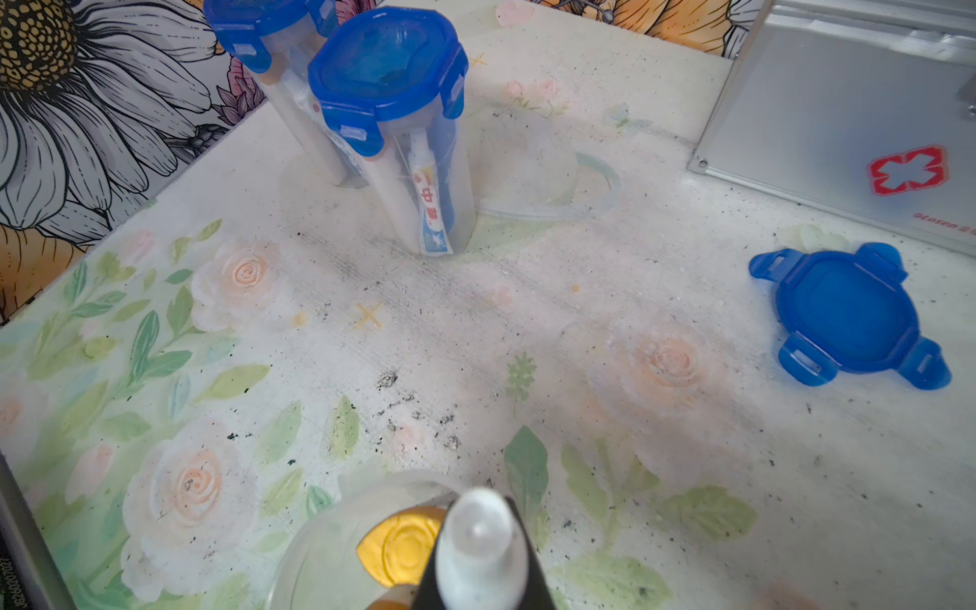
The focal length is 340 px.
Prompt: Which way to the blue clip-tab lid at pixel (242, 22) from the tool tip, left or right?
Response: Pretty sure it's left.

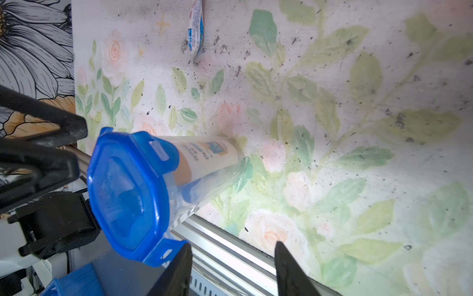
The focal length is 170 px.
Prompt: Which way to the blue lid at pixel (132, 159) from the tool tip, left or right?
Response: Pretty sure it's left.

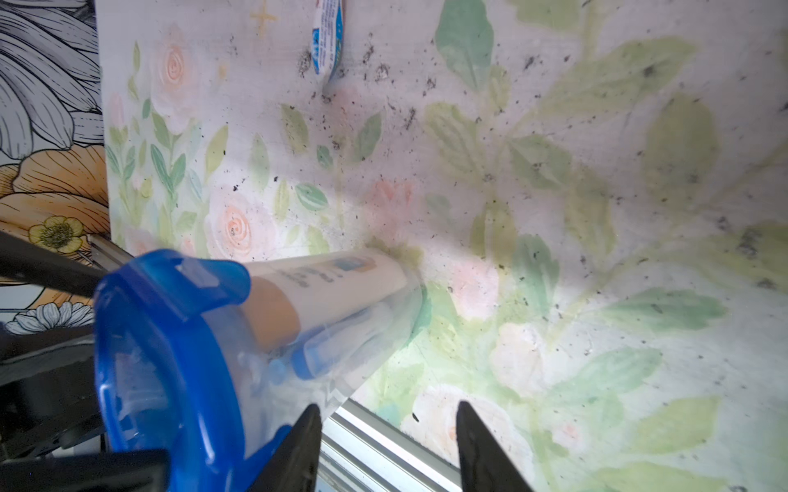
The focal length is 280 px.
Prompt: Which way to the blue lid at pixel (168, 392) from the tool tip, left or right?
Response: Pretty sure it's left.

